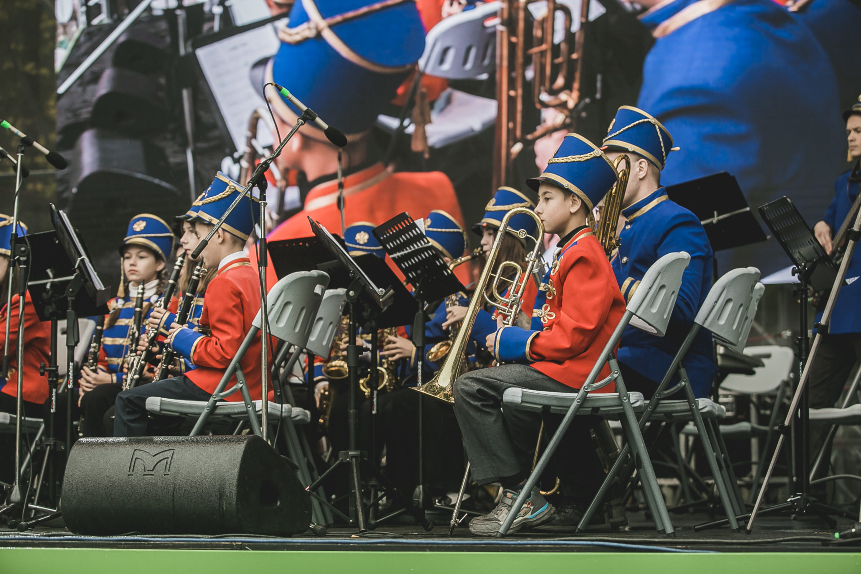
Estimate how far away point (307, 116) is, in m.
7.58
